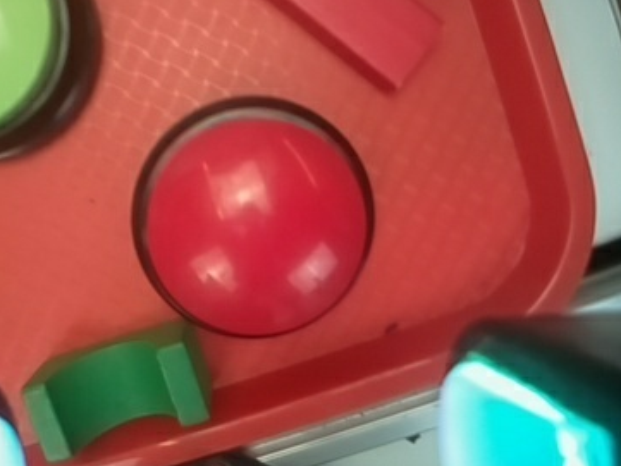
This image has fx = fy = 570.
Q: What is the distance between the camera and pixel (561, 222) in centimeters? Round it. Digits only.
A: 22
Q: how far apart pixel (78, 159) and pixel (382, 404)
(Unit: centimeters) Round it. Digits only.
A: 15
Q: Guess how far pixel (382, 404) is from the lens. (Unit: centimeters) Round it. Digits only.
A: 22
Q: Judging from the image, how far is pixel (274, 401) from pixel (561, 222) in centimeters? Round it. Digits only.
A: 12
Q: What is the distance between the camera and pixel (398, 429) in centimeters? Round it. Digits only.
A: 22
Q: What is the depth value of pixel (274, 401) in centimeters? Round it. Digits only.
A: 21
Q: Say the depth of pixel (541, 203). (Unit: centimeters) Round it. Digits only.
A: 22
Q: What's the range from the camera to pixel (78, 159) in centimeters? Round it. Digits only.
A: 20
